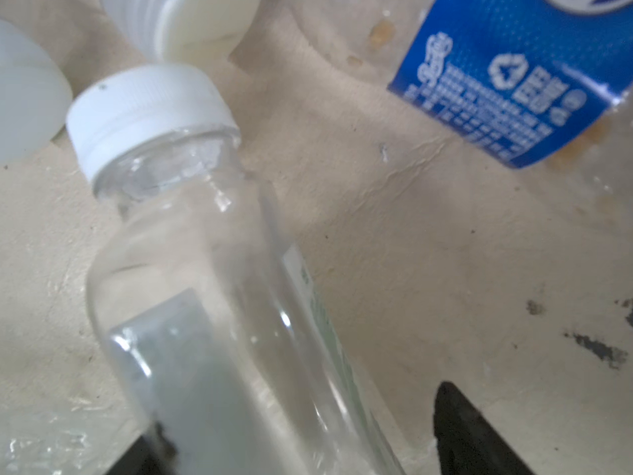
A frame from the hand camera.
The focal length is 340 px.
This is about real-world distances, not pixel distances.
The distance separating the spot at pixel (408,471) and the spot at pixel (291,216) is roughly 105 millimetres.
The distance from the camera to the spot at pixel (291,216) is 127 millimetres.
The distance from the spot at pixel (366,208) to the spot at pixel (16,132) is 122 millimetres.
